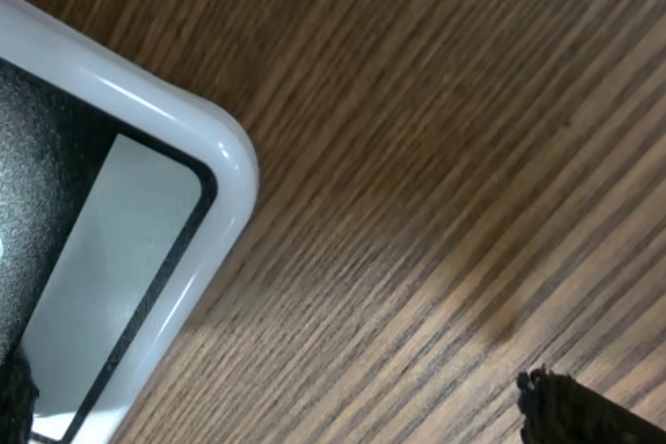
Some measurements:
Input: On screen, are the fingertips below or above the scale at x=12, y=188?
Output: below
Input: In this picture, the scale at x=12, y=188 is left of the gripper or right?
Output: left
